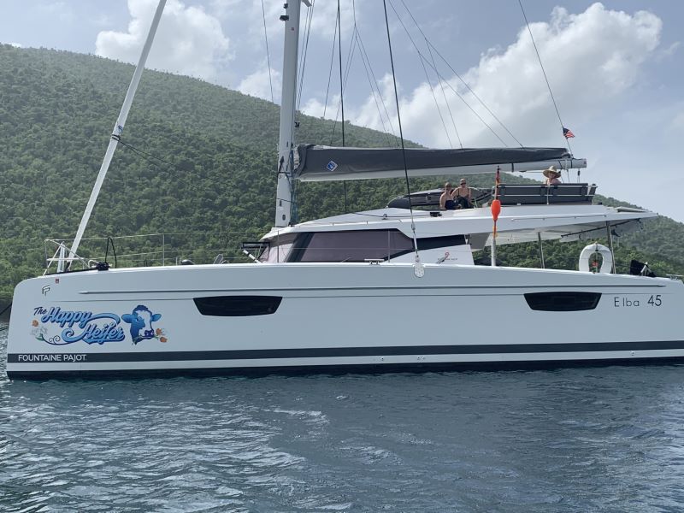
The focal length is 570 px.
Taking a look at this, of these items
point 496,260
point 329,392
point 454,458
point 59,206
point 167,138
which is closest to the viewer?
point 454,458

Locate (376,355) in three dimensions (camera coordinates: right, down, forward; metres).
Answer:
(0.44, 1.25, 7.17)

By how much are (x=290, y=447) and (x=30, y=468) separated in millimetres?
1957

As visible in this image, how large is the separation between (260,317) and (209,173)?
2797cm

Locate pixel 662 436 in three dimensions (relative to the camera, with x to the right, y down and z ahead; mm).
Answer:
(2772, 1558, 4918)

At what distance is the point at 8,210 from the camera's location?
2748 cm

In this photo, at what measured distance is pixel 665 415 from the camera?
549 cm

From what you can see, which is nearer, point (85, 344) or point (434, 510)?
point (434, 510)

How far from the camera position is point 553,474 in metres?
4.09

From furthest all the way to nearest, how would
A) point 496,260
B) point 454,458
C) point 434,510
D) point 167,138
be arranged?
point 167,138, point 496,260, point 454,458, point 434,510

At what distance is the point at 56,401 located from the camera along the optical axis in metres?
6.09

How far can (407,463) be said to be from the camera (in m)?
4.29

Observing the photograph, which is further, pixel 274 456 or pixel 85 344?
pixel 85 344

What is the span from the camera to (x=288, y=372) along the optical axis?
713 cm

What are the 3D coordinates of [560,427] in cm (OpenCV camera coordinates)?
(197, 154, 511)

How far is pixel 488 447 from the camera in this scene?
463 cm

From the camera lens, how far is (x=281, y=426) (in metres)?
5.14

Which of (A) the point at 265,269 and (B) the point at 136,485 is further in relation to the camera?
(A) the point at 265,269

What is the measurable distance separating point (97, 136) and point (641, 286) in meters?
36.7

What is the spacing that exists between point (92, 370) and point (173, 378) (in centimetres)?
101

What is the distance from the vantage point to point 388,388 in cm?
646

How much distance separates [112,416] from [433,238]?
4.68 metres

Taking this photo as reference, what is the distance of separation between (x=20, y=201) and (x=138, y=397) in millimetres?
26907
